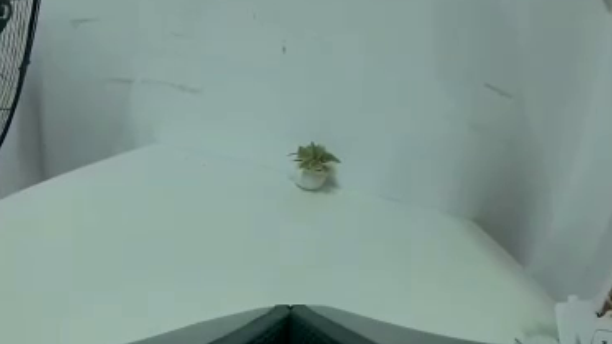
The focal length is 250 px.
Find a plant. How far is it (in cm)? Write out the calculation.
Pixel: (315, 158)
Opposite edges: (292, 157), (336, 157)
Size in pixels = 336 - 292 = 44 px
Actual size ≈ 8.5 cm
Distance from the camera = focal length * actual size / size in pixels = 250 * 8.5 / 44 = 48.3 cm
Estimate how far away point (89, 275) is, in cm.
16.2
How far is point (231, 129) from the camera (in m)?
0.509
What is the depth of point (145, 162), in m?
0.419
